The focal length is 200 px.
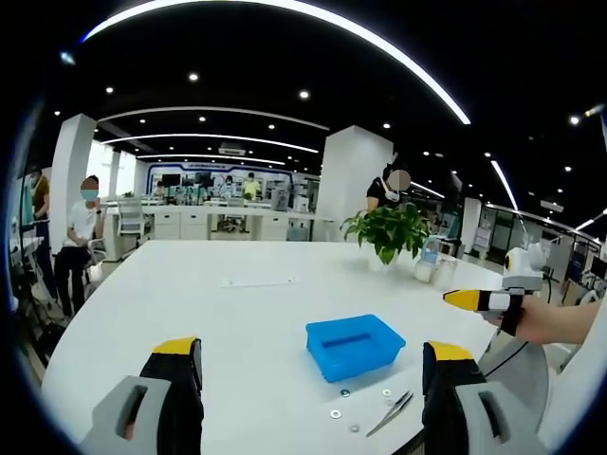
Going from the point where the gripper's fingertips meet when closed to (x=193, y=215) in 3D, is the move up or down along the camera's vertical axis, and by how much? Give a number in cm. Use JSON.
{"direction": "up", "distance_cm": 46.2}

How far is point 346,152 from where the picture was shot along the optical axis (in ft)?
10.165

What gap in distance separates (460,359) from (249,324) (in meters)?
0.421

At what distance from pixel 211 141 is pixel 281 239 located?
4.013 meters

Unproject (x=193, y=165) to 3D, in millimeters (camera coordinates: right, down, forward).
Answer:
(-3595, -2370, 4662)

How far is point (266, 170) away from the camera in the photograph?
5198mm

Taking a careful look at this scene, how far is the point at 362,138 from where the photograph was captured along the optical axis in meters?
2.983

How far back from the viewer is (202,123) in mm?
3290

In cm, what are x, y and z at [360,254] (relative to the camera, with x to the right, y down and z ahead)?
(26.3, 4.7, 116.5)

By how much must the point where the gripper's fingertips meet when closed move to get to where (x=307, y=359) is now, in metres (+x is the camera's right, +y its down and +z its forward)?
(-0.020, 0.152, 0.215)

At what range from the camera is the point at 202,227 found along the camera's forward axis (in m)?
2.305

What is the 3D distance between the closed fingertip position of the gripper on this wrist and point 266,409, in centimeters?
21.0

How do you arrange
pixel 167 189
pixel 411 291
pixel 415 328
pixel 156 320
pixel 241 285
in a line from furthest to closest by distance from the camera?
pixel 167 189 → pixel 411 291 → pixel 241 285 → pixel 415 328 → pixel 156 320

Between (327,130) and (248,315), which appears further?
(327,130)

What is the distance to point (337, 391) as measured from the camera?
10.31 inches

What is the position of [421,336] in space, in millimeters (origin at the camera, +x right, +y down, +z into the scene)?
(268, 228, 423)

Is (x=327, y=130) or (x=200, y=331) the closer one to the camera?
(x=200, y=331)

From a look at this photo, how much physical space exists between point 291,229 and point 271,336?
3.500 meters

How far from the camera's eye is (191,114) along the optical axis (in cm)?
273.9

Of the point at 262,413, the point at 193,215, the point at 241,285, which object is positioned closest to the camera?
the point at 262,413

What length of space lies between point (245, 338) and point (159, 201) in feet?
17.832

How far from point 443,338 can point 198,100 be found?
4.105 meters

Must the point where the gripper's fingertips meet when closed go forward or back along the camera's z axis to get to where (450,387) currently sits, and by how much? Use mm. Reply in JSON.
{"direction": "back", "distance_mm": 62}

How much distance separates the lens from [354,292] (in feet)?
2.134

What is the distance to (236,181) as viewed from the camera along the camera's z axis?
16.374ft

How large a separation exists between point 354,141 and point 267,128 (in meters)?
2.141
